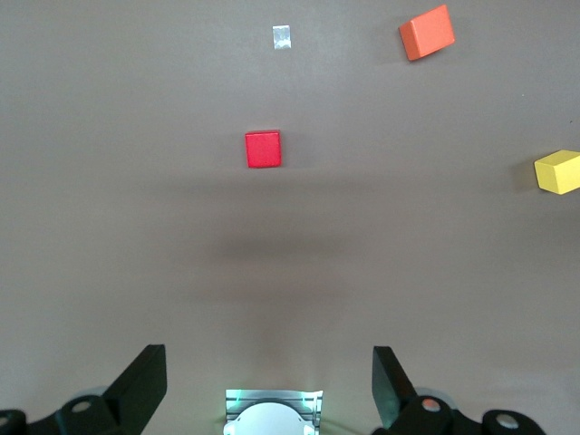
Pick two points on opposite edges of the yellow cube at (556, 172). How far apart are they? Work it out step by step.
Real size ≈ 6.9 cm
Edges: (556, 151), (556, 193)
Size in pixels = 193 - 151 = 42 px
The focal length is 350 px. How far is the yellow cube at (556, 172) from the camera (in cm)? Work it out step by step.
Distance = focal length · real size / size in pixels = 350 · 6.9 / 42 = 57.5 cm
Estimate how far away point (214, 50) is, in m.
0.51
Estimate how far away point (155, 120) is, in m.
0.54
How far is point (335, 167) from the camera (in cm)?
56.8
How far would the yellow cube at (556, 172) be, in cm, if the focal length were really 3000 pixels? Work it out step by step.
Distance = focal length · real size / size in pixels = 3000 · 6.9 / 42 = 492.9 cm
